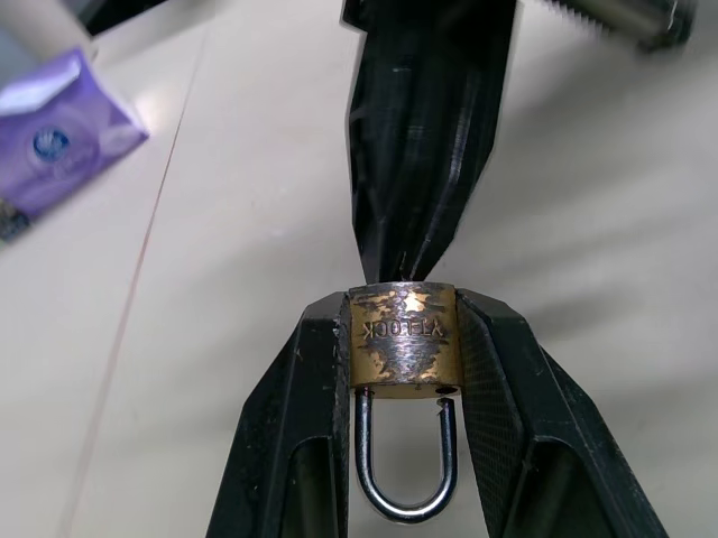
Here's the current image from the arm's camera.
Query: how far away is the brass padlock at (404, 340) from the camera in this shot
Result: Roughly 8.8 cm.
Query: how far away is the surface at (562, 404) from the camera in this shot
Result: Roughly 6.3 cm.
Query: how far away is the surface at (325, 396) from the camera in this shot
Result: Roughly 6.4 cm.
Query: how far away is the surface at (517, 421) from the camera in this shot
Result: Roughly 6.1 cm.
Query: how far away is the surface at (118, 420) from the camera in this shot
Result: Roughly 21.5 cm.
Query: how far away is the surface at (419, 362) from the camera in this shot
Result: Roughly 8.6 cm.
